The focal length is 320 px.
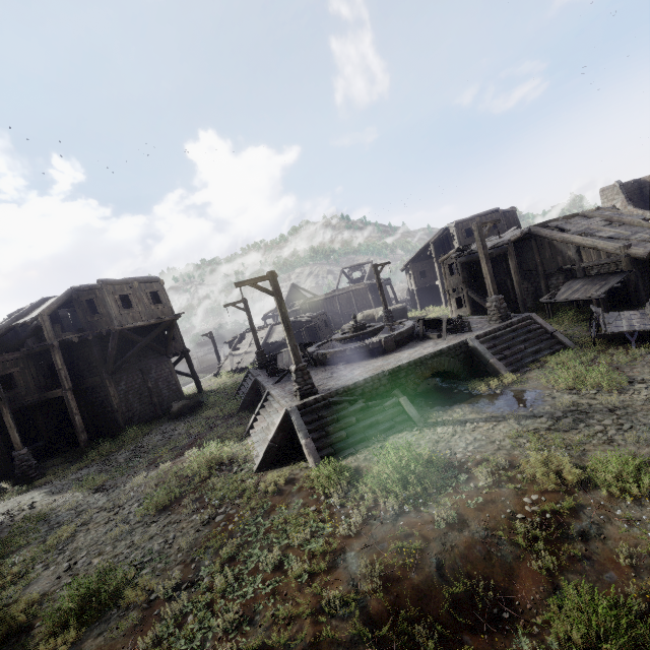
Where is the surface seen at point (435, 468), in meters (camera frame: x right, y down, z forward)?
(2.77, 3.61, 8.16)

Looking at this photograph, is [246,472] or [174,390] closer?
[246,472]

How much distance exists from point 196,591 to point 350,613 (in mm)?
3281

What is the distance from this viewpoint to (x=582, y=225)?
21109 mm

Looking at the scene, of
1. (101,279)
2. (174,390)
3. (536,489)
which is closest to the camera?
(536,489)

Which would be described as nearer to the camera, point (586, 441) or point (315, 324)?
point (586, 441)

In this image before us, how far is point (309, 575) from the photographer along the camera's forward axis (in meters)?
6.04

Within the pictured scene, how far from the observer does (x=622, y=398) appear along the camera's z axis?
8914mm

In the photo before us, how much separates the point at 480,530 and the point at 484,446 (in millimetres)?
2773

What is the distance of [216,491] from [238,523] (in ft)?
6.64

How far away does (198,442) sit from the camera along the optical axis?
49.1 ft

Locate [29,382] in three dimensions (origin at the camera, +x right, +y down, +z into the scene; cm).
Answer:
(-1729, 336, 1905)

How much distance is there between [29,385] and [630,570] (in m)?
26.1

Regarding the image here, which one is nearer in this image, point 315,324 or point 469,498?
point 469,498

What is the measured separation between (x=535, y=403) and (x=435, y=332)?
759 cm

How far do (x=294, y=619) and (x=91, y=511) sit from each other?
9.41m

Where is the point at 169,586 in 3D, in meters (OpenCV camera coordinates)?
(-3.19, 5.36, 6.66)

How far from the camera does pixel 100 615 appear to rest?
6.48 meters

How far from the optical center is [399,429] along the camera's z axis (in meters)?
10.8

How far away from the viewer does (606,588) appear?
491 centimetres

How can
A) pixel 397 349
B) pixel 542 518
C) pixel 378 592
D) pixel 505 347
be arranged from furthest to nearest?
pixel 397 349
pixel 505 347
pixel 542 518
pixel 378 592

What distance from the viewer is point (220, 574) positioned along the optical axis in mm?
6566

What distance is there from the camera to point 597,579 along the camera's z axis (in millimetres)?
5055
